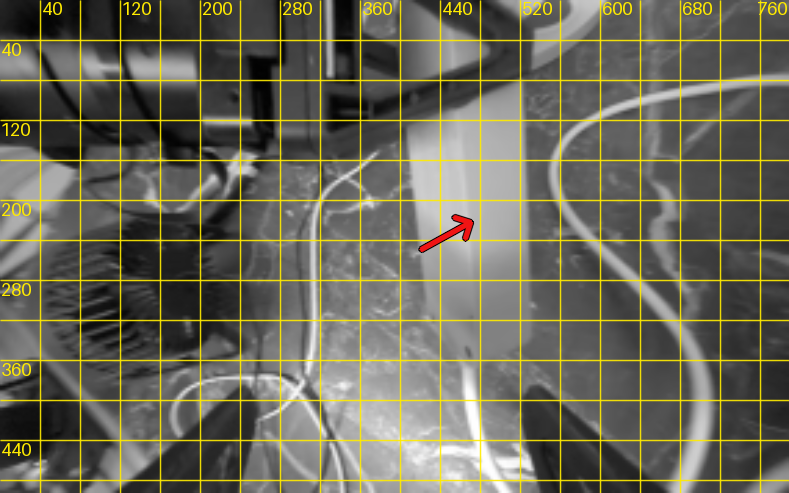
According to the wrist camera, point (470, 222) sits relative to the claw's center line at 0.05 meters up.
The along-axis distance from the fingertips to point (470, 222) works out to 0.04 meters.
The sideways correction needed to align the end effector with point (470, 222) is 0.03 meters to the right.
